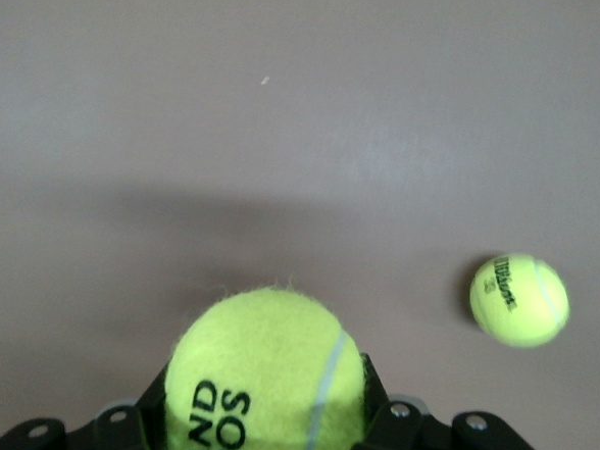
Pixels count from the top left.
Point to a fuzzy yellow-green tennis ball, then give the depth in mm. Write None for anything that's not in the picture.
(264, 377), 106 mm

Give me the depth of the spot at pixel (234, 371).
Around 107 mm.

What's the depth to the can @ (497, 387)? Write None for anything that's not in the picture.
None

